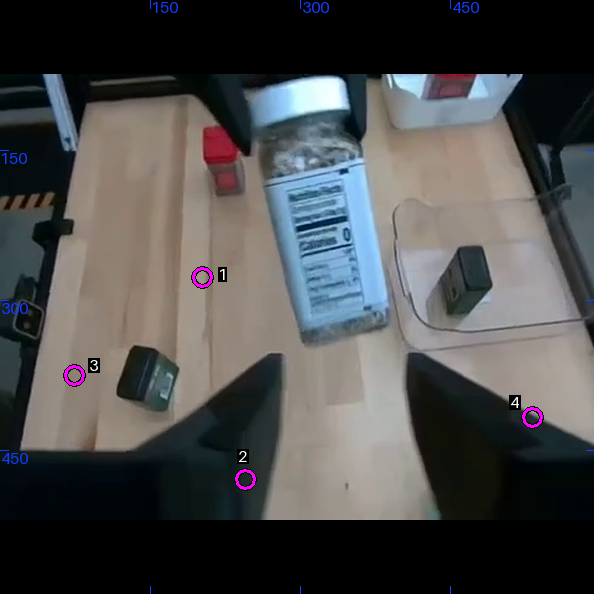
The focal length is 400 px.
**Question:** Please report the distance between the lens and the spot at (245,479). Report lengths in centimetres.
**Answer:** 6.5 cm

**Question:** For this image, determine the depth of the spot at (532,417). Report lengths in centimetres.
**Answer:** 6.7 cm

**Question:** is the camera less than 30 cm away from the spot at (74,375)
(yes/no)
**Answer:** no

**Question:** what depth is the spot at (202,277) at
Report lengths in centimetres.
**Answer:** 56.8 cm

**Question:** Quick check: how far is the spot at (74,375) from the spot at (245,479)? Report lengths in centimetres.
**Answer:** 53.6 cm

